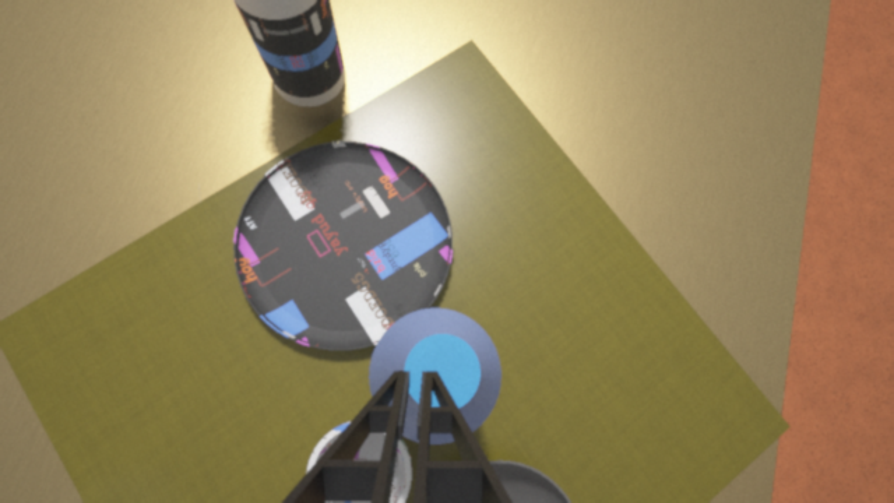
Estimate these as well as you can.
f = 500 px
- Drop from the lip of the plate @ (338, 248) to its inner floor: 1.1cm
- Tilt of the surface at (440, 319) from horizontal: 64°
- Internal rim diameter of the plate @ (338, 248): 17.8cm
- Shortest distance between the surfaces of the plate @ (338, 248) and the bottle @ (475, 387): 0.6cm
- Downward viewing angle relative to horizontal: 75°
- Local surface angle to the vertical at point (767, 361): 90°
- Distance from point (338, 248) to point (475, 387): 26.0cm
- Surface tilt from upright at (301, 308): 90°
